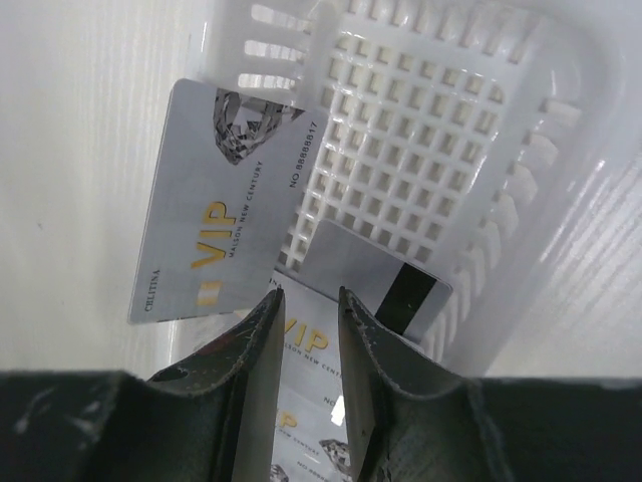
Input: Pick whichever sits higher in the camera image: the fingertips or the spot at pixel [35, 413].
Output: The fingertips
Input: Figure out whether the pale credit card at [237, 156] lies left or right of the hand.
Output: Left
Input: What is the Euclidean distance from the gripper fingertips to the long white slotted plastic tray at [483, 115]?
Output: 8.5 centimeters
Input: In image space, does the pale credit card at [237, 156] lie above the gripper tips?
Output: Yes
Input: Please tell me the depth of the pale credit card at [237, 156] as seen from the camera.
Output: 12.6 centimeters
